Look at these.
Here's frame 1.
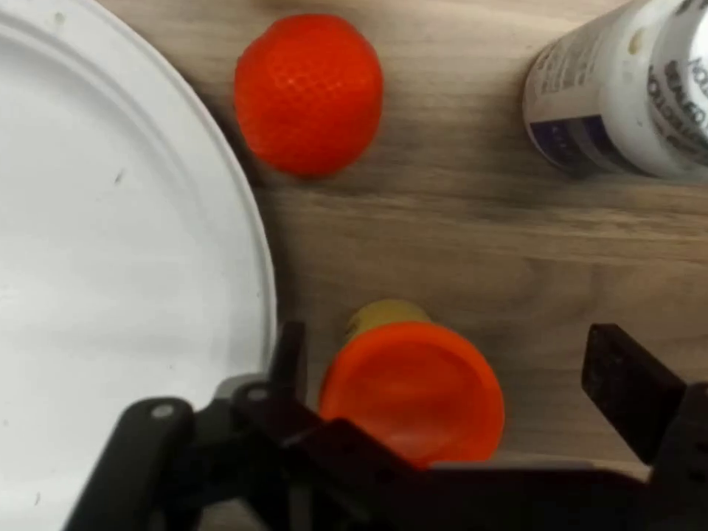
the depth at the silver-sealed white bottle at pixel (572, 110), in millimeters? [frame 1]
~144 millimeters
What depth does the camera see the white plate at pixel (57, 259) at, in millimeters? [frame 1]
~189 millimeters
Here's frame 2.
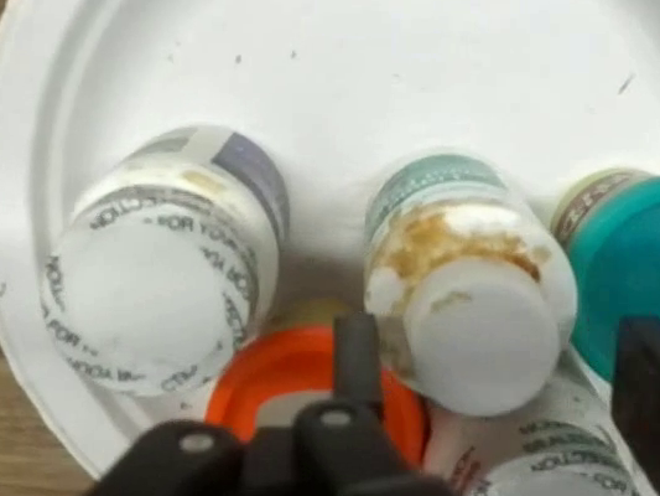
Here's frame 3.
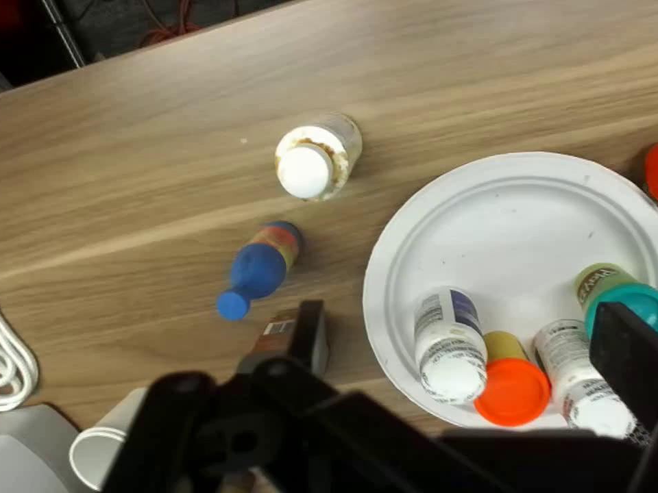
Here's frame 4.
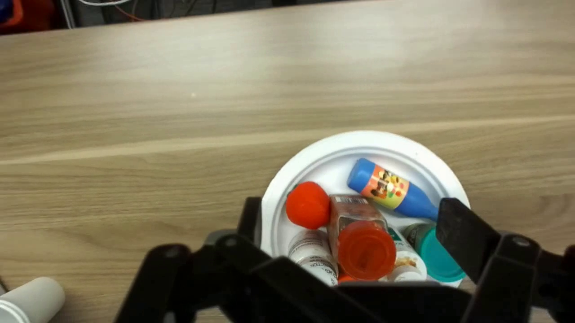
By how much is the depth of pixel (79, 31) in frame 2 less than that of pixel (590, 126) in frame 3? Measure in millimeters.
88 millimeters
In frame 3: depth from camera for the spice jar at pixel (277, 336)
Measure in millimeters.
~355 millimeters
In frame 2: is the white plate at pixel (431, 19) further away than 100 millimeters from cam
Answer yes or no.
yes
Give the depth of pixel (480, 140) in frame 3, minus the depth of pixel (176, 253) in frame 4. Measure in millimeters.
222 millimeters
